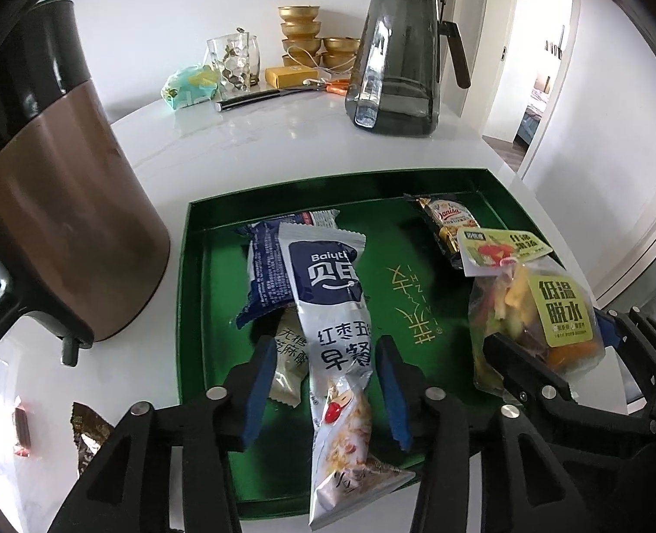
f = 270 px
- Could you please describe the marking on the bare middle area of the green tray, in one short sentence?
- It has gold-coloured written characters on it.
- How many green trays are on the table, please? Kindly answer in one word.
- One
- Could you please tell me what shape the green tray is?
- Roughly square, with raised edges
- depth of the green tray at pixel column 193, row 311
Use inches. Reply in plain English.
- I'd say 6.1 inches.
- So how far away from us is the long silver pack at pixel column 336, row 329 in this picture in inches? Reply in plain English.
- 4.4 inches.
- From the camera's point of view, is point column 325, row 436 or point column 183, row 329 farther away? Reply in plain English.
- Point column 183, row 329 sits farther back.
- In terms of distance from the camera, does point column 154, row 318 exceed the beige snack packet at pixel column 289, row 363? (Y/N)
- Y
